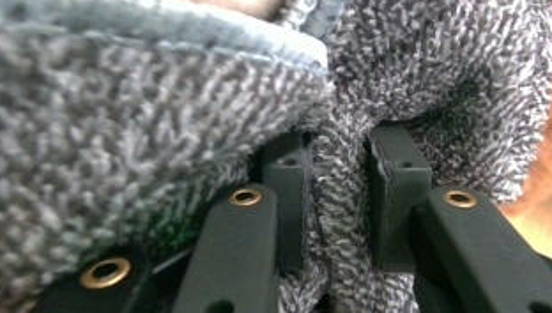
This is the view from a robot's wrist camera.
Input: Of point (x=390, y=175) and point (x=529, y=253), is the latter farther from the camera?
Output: nope
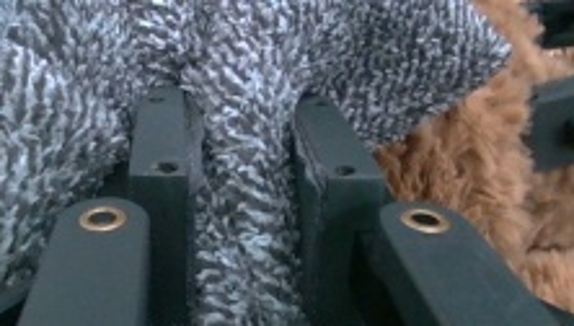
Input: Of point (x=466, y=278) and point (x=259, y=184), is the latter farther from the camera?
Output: yep
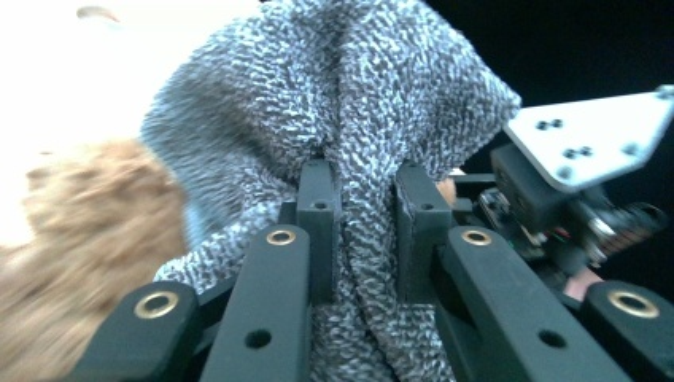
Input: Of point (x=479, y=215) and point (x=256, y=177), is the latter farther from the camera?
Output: nope
